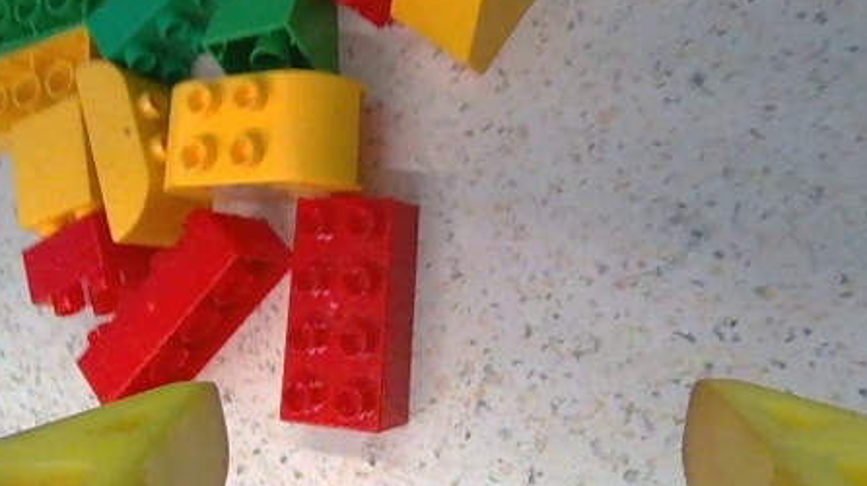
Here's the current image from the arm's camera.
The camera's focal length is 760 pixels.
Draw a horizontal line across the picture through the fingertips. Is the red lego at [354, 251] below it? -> No.
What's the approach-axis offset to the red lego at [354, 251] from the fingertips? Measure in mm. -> Estimated 111 mm.
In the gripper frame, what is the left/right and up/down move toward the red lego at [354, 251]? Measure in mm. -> The gripper should go 27 mm to the left and 52 mm down.
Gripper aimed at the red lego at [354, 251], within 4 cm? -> No.
